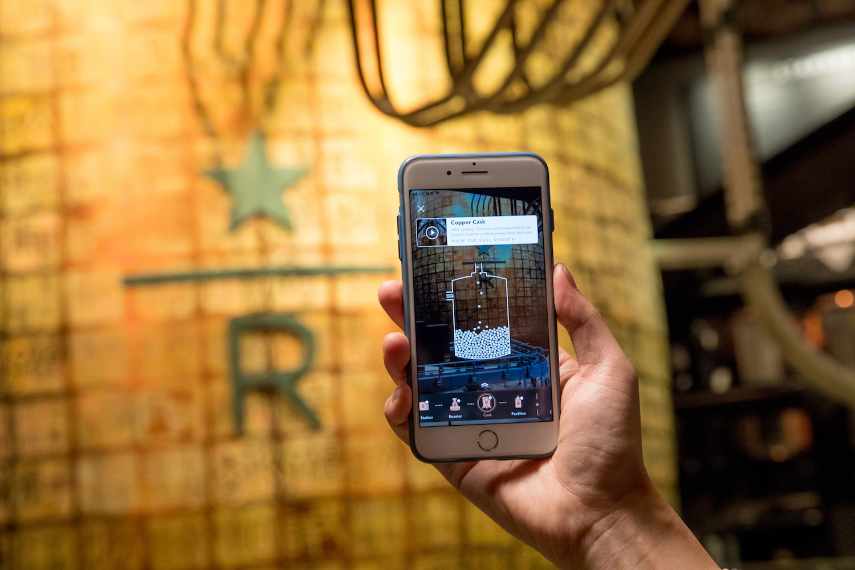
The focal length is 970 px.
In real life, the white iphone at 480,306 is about six inches long.
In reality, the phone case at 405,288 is three inches wide.
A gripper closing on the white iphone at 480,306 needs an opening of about three inches.
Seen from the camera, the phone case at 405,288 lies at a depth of twenty inches.
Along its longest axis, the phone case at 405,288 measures six inches.
